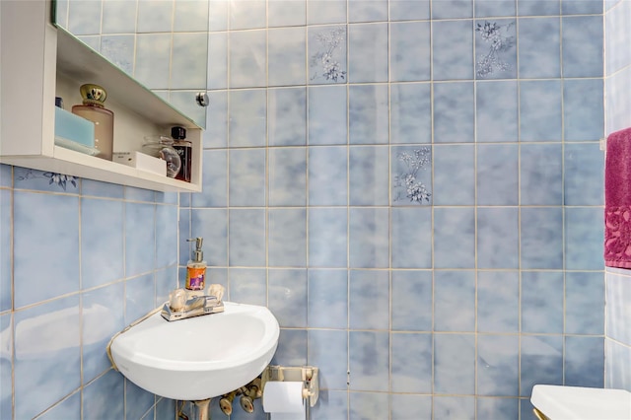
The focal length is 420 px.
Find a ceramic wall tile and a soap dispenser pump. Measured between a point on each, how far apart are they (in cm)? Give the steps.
Ceramic wall tile: at (45, 245), depth ≈ 79.3 cm
Soap dispenser pump: at (196, 266), depth ≈ 123.8 cm
Gap in the image plane ≈ 18.6 cm
Depth gap = 123.8 − 79.3 = 44.5 cm
Straight-line distance = √(gap in the image plane² + depth gap²) = √(18.6² + 44.5²) = 48.2 cm
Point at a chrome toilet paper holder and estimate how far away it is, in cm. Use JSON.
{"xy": [295, 377], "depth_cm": 125.2}
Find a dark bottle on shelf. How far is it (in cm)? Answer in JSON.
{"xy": [182, 152], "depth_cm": 111.2}
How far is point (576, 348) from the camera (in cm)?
120.2
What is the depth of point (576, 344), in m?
1.20
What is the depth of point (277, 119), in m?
1.29
